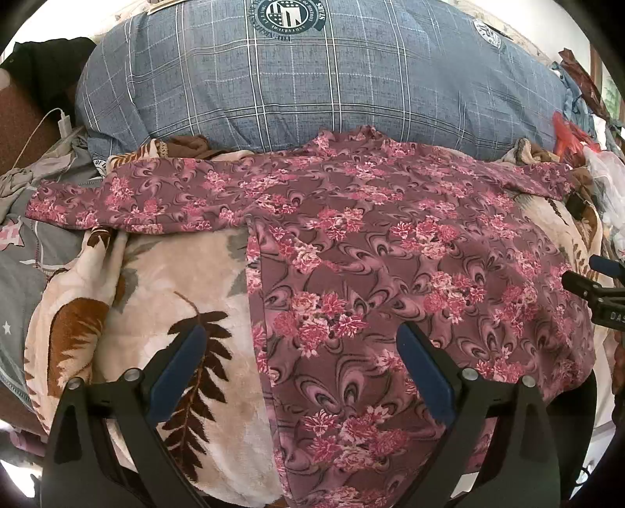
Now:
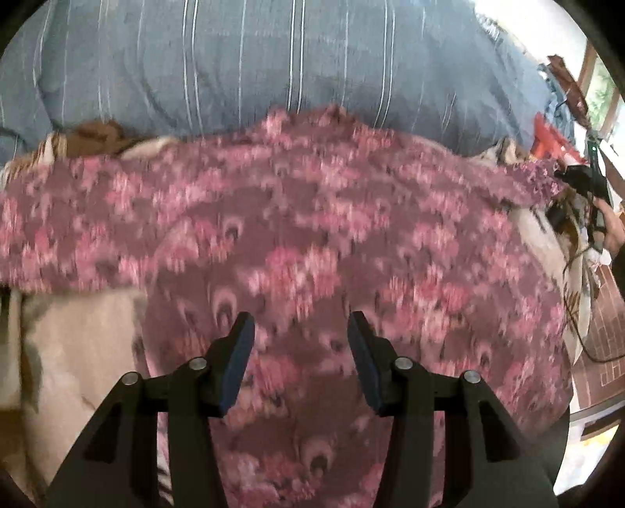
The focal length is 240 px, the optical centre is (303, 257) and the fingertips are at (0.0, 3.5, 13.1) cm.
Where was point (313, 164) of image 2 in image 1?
[351, 167]
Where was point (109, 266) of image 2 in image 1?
[214, 214]
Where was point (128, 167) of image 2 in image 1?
[218, 168]
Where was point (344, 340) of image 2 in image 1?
[367, 253]
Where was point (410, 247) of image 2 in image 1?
[415, 209]
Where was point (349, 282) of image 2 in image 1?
[370, 225]
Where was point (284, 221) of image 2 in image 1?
[330, 196]
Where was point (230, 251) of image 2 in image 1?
[295, 210]
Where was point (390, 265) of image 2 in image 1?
[398, 216]
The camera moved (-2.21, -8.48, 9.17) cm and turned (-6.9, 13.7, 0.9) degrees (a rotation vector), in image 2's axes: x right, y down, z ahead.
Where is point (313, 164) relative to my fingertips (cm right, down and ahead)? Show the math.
Match in image 1: (351, 167)
Lens distortion: too large to triangulate
Depth ≈ 25.5 cm
Right of the camera ≈ 1.2 cm
Down from the camera ≈ -10.4 cm
From the fingertips = (right, down, depth) - fingertips = (1.2, -10.4, 25.5) - (0.0, 3.5, 13.1) = (1.2, -13.9, 12.4) cm
Would closing now pinch that exact spot? no
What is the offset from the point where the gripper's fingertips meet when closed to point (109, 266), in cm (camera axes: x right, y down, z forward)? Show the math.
Match in image 1: (214, 214)
Lens distortion: too large to triangulate
Depth ≈ 14.1 cm
Right of the camera ≈ -15.1 cm
Down from the camera ≈ 0.7 cm
From the fingertips = (right, down, depth) - fingertips = (-15.1, 0.7, 14.1) - (0.0, 3.5, 13.1) = (-15.1, -2.8, 1.0) cm
Would closing now pinch that exact spot? no
